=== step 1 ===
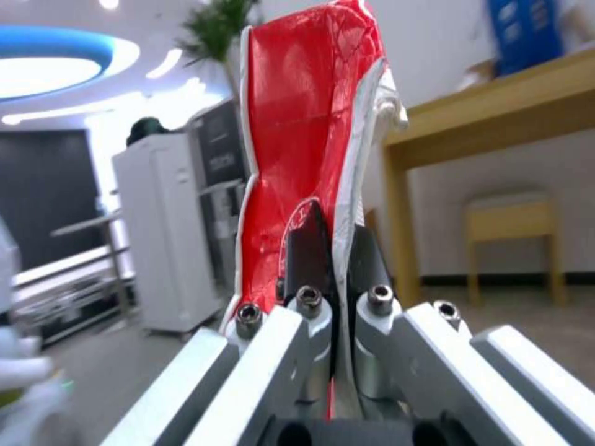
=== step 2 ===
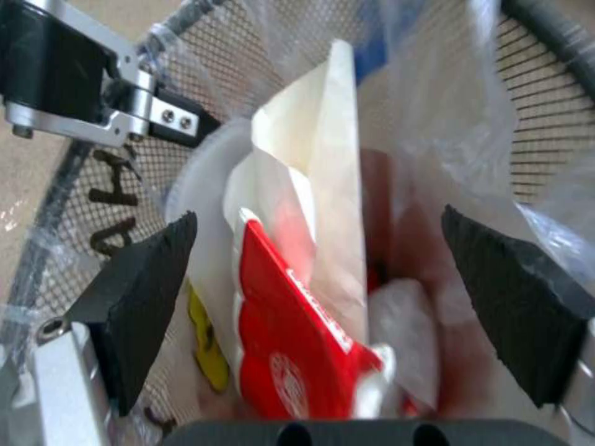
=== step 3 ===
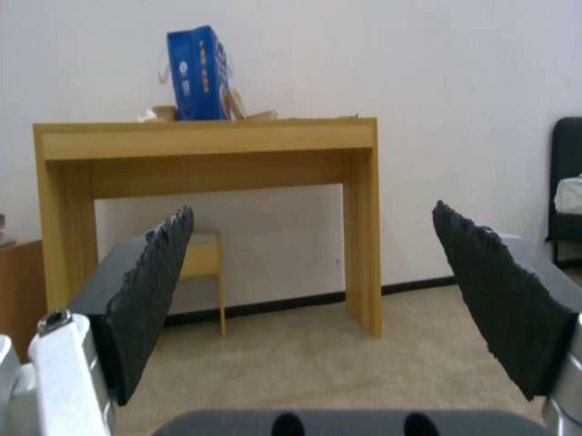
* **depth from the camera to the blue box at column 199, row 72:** 1.24 m.
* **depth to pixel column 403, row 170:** 1.83 m.
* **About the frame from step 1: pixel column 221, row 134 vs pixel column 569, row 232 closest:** Pixel column 569, row 232.
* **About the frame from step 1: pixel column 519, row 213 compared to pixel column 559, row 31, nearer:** Pixel column 559, row 31.
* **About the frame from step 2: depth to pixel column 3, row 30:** 0.11 m.
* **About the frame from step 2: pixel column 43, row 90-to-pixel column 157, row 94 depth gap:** 0.05 m.
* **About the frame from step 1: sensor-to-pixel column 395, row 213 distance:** 1.46 m.
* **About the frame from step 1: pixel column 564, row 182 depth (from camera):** 1.41 m.
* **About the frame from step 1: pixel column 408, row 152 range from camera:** 1.54 m.
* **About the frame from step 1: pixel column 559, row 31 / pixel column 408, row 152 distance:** 0.64 m.
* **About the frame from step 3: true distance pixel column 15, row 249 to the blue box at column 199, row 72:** 0.90 m.
